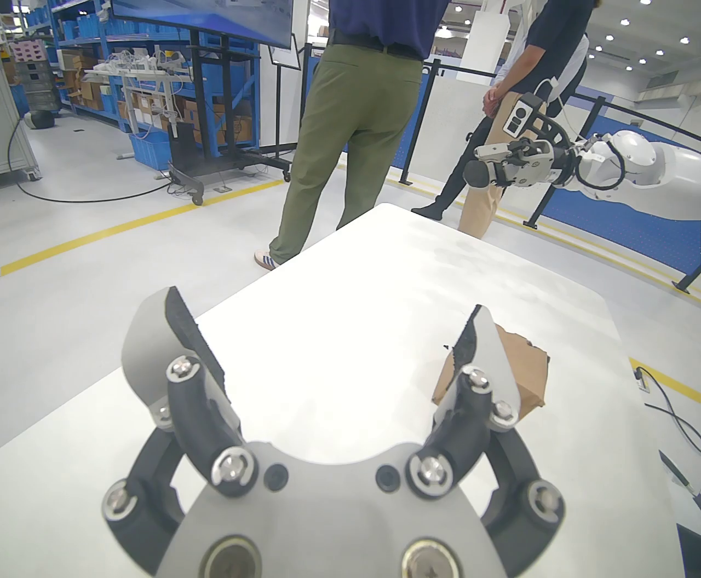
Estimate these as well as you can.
the surface at (182, 193) observed depth (feet):
7
the surface at (391, 174) observed depth (feet):
10
the surface at (235, 45) observed depth (feet):
7
